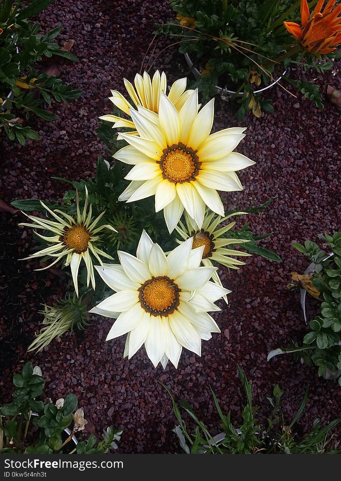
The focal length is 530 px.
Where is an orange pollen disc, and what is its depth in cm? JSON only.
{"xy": [159, 296], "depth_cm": 30.9}
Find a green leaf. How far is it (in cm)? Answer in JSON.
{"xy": [261, 251], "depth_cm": 37.7}
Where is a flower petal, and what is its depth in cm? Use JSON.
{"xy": [169, 120], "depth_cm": 29.0}
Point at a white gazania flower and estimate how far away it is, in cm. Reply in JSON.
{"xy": [181, 160], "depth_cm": 30.5}
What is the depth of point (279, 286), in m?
0.49
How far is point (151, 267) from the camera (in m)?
0.30
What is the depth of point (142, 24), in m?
0.52
